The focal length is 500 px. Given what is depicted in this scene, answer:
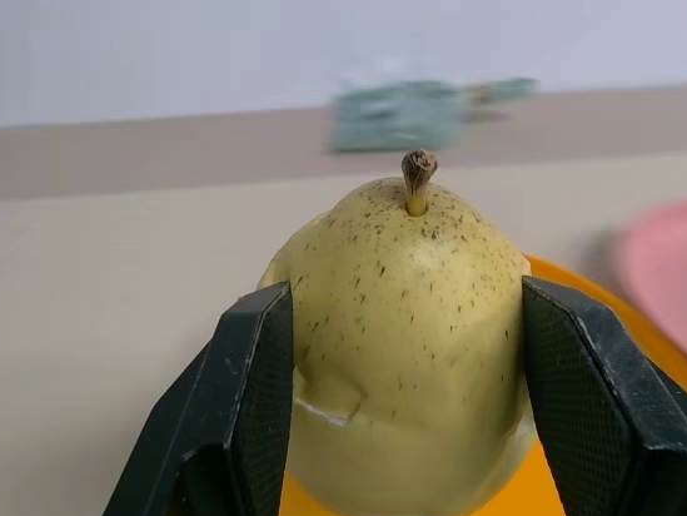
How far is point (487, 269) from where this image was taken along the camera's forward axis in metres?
0.09

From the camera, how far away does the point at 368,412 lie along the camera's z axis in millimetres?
89

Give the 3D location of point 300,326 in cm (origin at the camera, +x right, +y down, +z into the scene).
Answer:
(-0.8, 1.3, 9.6)

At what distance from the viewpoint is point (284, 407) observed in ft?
0.28

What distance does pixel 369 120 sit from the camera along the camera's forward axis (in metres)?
0.50

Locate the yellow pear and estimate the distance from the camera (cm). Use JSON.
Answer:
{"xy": [398, 351], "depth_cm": 8.6}

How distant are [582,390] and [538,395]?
0.02 m

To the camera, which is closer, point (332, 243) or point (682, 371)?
point (332, 243)

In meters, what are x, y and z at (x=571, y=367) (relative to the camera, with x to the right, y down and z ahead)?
(0.033, 0.016, 0.072)

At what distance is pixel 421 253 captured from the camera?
0.09 meters

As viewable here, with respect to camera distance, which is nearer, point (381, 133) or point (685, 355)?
point (685, 355)

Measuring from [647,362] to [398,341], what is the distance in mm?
37

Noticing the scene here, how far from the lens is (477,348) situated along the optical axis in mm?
87

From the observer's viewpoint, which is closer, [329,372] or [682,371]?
[329,372]

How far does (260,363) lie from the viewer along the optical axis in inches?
2.88

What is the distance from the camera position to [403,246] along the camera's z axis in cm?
9.1

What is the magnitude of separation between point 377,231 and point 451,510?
0.181 ft

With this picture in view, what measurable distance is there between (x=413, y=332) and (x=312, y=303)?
2.1cm
